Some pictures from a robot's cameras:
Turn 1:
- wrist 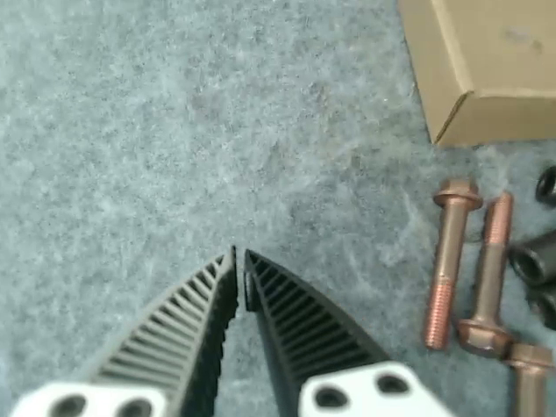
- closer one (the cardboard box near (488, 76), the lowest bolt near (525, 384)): lowest bolt
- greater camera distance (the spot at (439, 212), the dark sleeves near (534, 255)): spot at (439, 212)
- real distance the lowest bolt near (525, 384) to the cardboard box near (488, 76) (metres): 0.15
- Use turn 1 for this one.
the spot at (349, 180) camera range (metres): 0.19
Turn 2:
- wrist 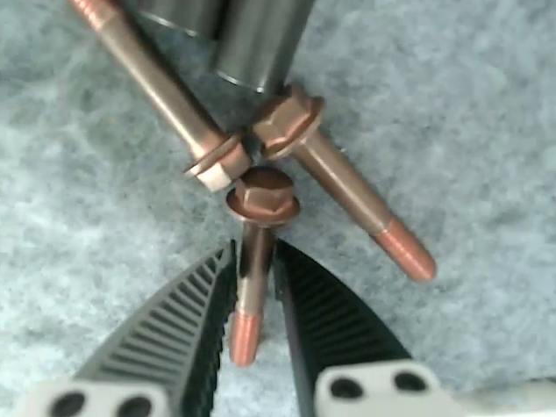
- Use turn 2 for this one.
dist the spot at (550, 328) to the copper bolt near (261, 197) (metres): 0.12
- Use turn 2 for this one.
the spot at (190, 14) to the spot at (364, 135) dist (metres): 0.05
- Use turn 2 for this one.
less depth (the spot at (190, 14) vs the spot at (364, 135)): spot at (190, 14)
